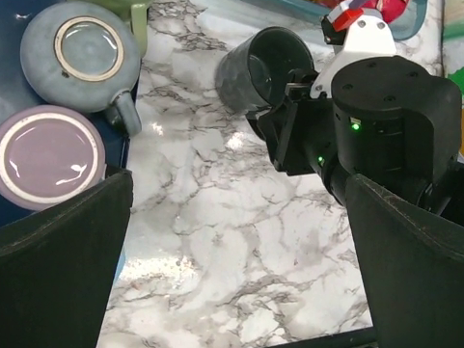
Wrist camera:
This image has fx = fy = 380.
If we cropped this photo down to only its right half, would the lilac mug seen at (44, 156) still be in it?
no

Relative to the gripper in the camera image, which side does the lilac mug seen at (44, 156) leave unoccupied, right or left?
right

